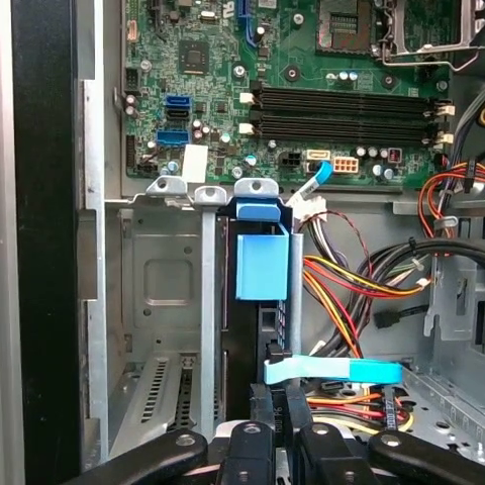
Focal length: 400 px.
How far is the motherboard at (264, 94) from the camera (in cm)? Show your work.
Actual span: about 24.3 cm
Opposite edges: (124, 94), (447, 94)
Span in the image = 447 - 124 = 323 px
Distance = focal length * actual span / span in the image = 400 * 24.3 / 323 = 30.1 cm
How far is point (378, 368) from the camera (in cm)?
16.5
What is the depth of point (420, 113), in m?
0.30
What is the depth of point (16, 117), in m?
0.13
